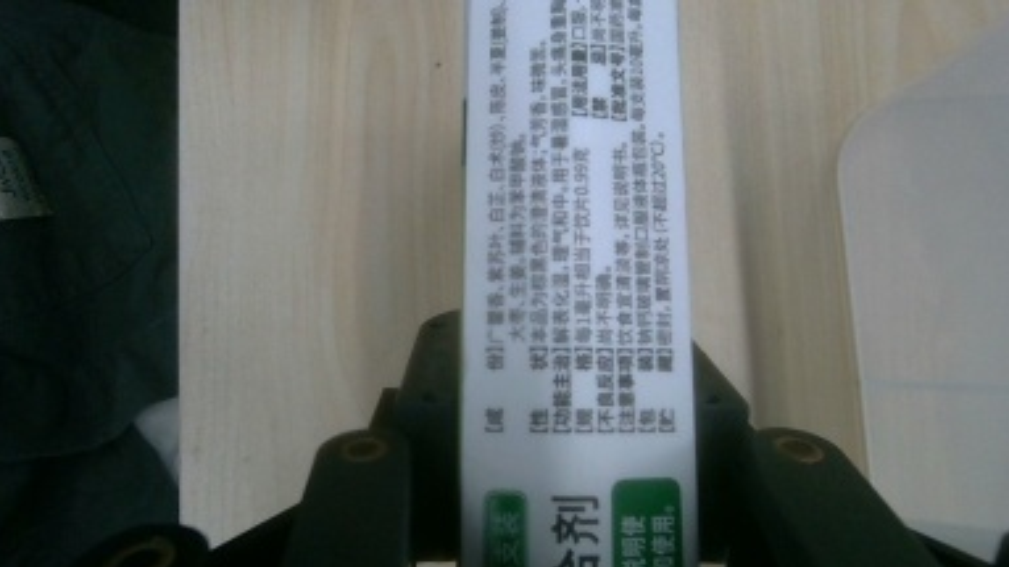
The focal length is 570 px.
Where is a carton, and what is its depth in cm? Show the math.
Location: (572, 238)
Opposite edges: (462, 316), (691, 316)
Size in pixels = 691 - 462 = 229 px
Physical size ≈ 3.0 cm
Depth = focal length · physical size / size in pixels = 570 · 3.0 / 229 = 7.5 cm
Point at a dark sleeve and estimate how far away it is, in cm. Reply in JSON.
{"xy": [54, 265], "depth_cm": 24.6}
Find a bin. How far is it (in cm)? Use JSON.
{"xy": [947, 265], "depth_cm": 18.9}
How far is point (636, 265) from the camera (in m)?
0.075
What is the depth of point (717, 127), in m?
0.190
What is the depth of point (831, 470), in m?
0.069
